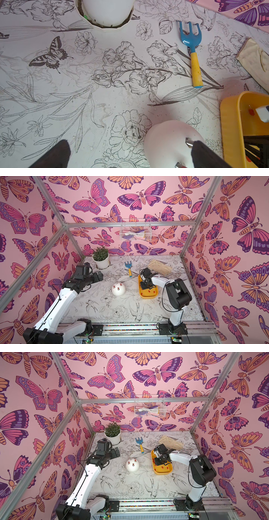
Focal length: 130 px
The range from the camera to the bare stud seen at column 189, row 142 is 22.0 cm.
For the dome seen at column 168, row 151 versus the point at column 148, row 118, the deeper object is the point at column 148, row 118.
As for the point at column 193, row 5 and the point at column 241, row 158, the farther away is the point at column 193, row 5.
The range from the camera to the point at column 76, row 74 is 29.7 cm.
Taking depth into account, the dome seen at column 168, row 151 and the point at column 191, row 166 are 3.9 cm apart.
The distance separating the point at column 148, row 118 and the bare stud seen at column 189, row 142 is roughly 12.1 cm.
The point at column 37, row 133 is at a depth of 25.4 cm.
